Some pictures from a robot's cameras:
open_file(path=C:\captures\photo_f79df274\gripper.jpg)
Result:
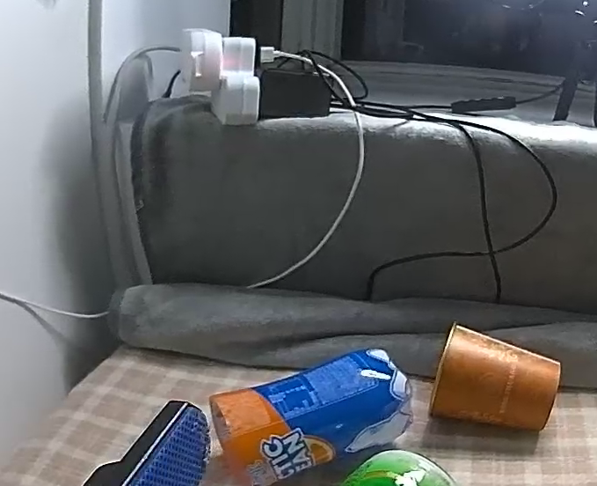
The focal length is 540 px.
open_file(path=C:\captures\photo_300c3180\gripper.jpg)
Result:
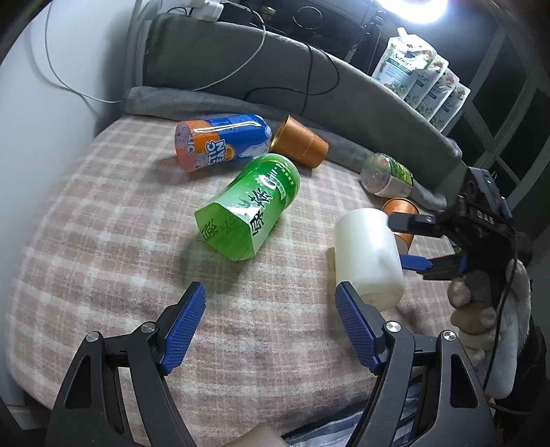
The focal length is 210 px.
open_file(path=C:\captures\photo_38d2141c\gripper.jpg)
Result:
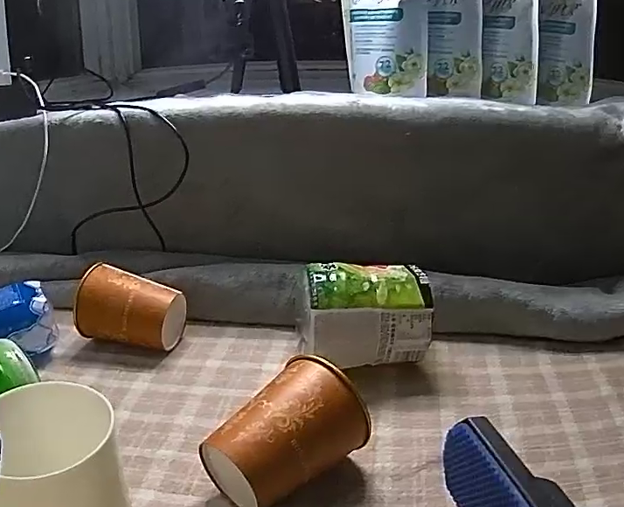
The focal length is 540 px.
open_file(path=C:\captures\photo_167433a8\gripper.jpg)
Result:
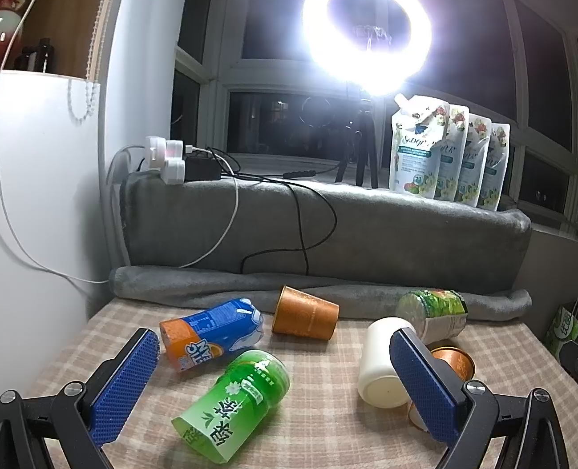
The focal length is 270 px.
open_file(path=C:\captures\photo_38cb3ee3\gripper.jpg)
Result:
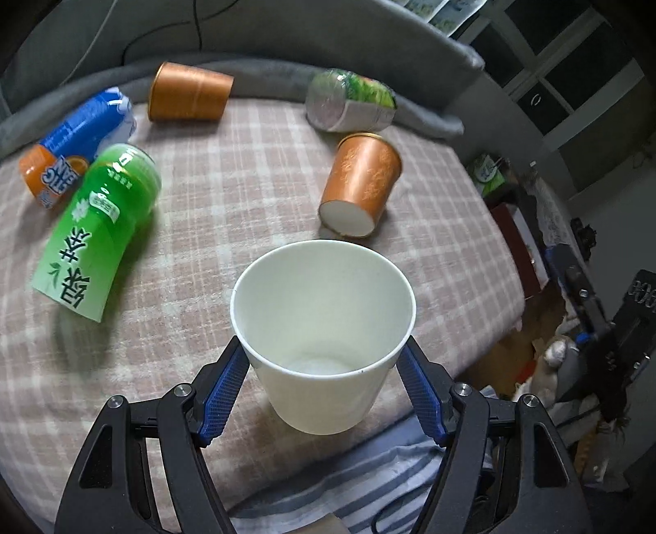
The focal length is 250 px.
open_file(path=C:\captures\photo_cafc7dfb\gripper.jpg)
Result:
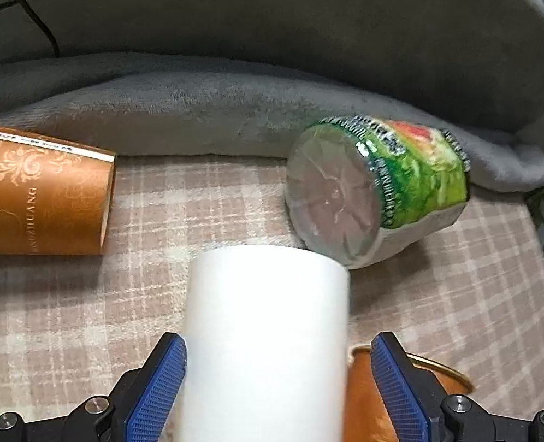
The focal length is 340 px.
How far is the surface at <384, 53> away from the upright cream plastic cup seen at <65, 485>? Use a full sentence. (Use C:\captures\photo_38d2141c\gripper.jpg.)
Measured point to point, the surface at <384, 53> and the upright cream plastic cup seen at <65, 485> are 50.3 centimeters apart.
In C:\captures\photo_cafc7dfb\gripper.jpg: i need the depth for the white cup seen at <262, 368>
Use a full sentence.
The depth of the white cup seen at <262, 368> is 10.1 centimeters.
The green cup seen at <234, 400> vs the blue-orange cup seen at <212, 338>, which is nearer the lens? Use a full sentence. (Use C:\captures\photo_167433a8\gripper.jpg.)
From the camera's viewpoint, the closer of the green cup seen at <234, 400> and the blue-orange cup seen at <212, 338> is the green cup.
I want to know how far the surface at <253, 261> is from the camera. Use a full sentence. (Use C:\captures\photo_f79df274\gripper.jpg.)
From the look of it, the surface at <253, 261> is 48.8 centimeters from the camera.
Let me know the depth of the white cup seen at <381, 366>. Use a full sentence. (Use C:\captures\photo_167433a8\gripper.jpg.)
The camera's distance to the white cup seen at <381, 366> comes out to 24.5 centimeters.
